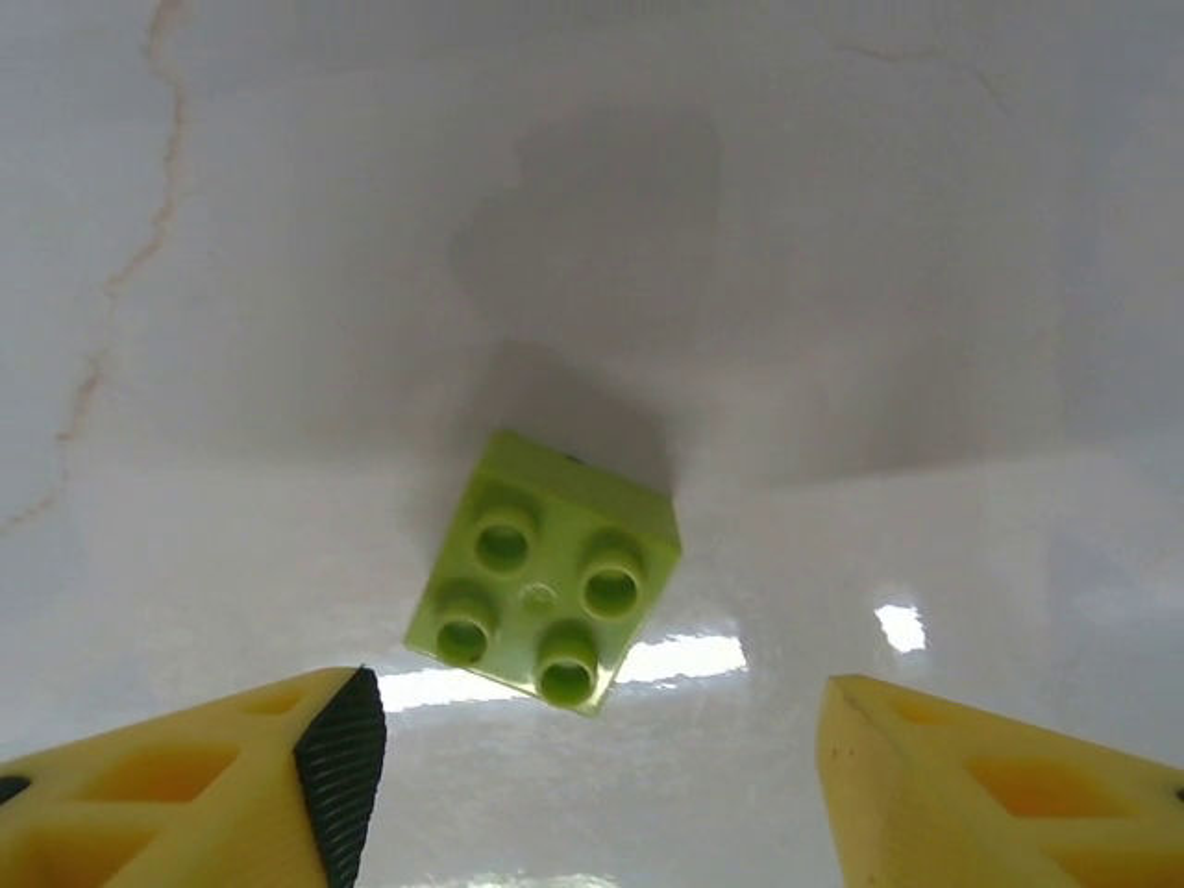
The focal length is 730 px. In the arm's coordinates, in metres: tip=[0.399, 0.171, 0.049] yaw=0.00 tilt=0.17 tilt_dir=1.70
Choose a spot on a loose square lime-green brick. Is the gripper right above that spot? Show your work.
Loose square lime-green brick: pixel (542, 596)
Where the gripper would land: (600, 659)
Error right in the image ≈ -0.008 m
Error up in the image ≈ 0.009 m
Image right, in the arm's axes = (cos(yaw), sin(yaw)) = (cos(0.00), sin(0.00)) = (1.000, 0.000)
Image up, in the arm's axes = (-sin(yaw), cos(yaw)) = (0.000, 1.000)
Move = error right * image right + error up * image up = -0.008 * (1.000, 0.000) + 0.009 * (0.000, 1.000) = (-0.008, 0.009) m
New position = tip + move = (0.399, 0.171) + (-0.008, 0.009) = (0.391, 0.180) m
Length of the move = sqrt((-0.008)^2 + 0.009^2) = 0.012 m
Lined up (within 0.02 m)? 0.012 < 0.02, so yes
